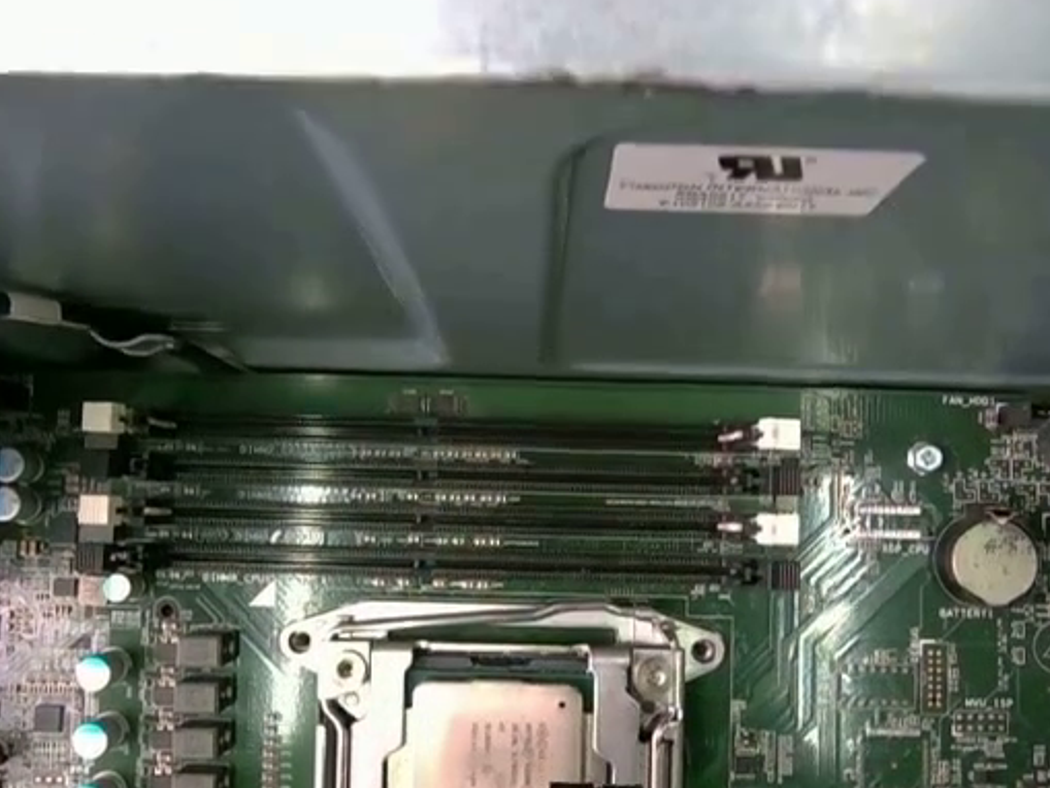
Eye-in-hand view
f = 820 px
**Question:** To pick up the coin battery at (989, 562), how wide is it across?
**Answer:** Around 2.3 cm across.

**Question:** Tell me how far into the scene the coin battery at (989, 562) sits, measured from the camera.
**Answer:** I'd say 18.6 cm.

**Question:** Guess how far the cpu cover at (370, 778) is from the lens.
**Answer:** 18.3 cm, roughly.

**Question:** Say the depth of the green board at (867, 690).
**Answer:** It's 19.1 cm away.

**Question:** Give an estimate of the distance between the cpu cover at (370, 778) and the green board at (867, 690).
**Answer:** Roughly 11.7 cm in a straight line.

